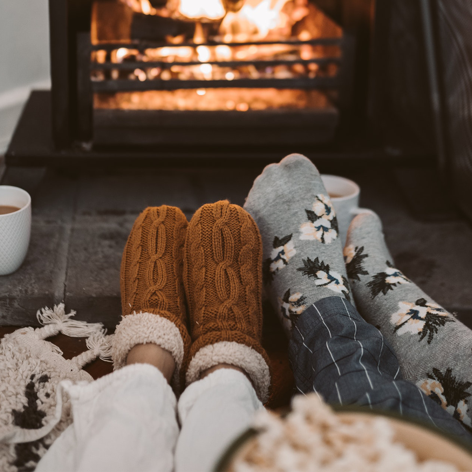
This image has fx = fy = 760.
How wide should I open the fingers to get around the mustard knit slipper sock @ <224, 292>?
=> 0.093 m.
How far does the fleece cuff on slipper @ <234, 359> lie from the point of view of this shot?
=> 0.842 m.
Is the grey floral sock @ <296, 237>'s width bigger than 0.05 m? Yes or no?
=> Yes.
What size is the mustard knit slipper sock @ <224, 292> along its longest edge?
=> 0.258 m.
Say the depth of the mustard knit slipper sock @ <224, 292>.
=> 0.950 m.
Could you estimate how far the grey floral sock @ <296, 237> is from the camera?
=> 1.030 m.
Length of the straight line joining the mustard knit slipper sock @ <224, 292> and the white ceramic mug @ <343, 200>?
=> 0.255 m.
